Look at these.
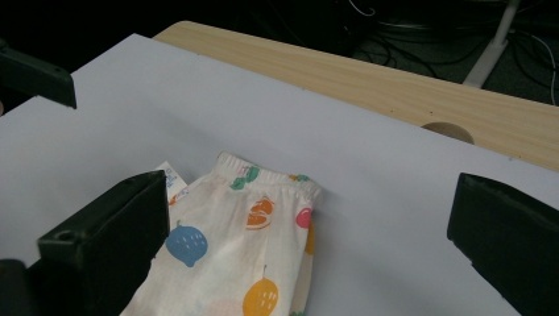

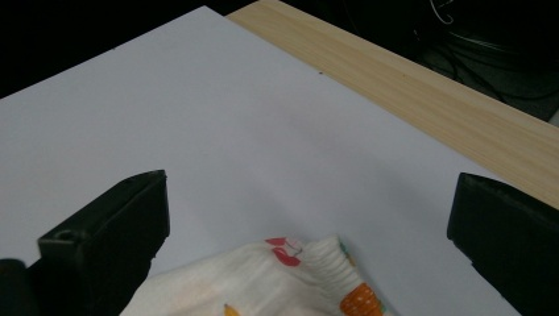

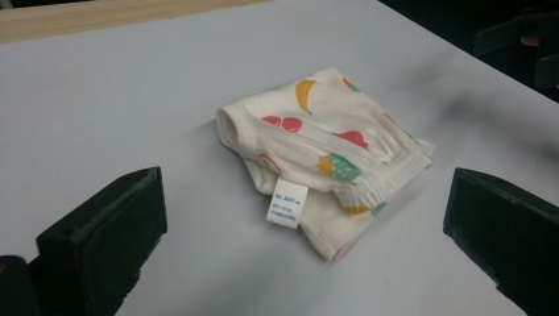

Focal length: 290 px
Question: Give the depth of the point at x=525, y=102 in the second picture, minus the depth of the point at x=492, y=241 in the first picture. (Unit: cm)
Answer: 101.3

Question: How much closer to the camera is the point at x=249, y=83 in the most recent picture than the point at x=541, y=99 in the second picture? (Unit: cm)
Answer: 80.3

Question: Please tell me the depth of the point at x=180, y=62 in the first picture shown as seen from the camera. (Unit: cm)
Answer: 43.1

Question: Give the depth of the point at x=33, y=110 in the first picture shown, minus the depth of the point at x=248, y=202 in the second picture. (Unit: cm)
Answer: 24.3

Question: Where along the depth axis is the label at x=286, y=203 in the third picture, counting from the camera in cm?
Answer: 18.1

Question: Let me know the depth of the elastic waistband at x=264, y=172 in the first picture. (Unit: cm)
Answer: 23.0

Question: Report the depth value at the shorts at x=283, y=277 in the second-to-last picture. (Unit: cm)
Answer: 15.4

